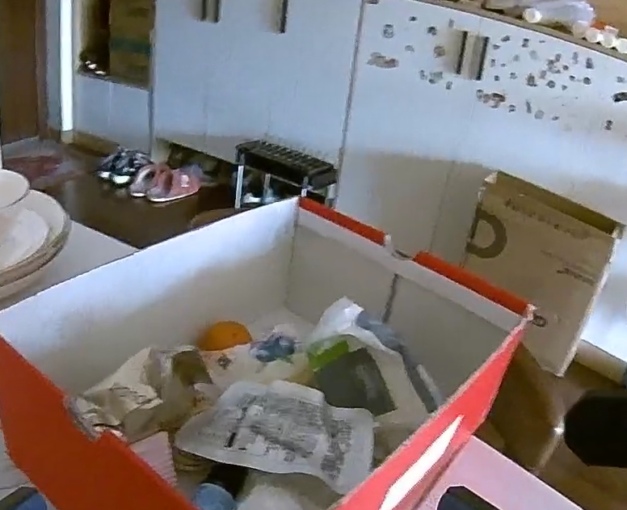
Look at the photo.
What's the distance from my viewpoint to the surface at 372,216 (meters)? Roughly 2.20 m.
What's the camera's distance to the surface at 587,52 (meters)? Roughly 1.62 m.
The surface at 262,405 is it farther from camera than the surface at 86,12? Return a boolean. False
Work out how far the surface at 192,44 is from the camera's viewpoint. Measure in meters. Roughly 2.42 m.
How far away from the viewer does the surface at 554,358 sit (meters)? Roughly 1.78 m.
